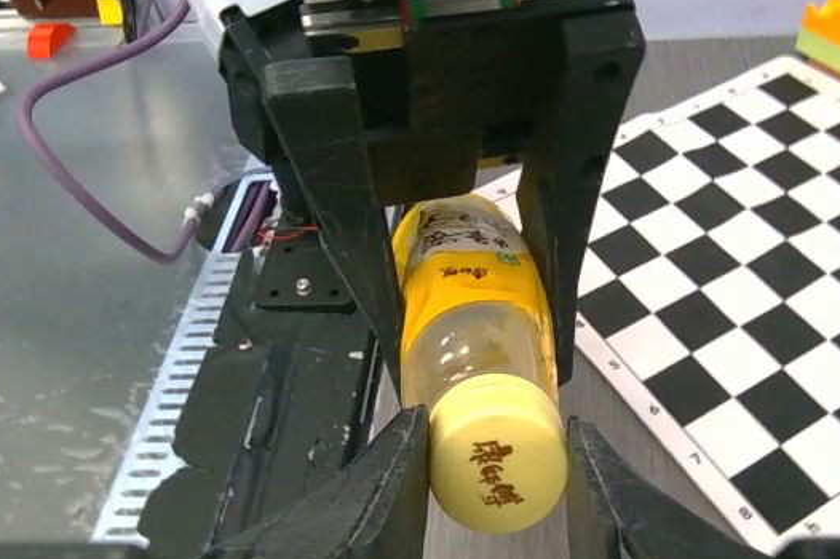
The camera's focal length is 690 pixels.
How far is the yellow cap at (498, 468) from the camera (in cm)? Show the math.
Physical size ≈ 3.4 cm
Endpoints: (498, 374), (498, 532)
Size in pixels = 532 - 374 = 158 px
Depth = focal length × physical size / size in pixels = 690 × 3.4 / 158 = 14.8 cm
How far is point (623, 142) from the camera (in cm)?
53.1
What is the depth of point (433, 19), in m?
0.170
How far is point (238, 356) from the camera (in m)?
0.425
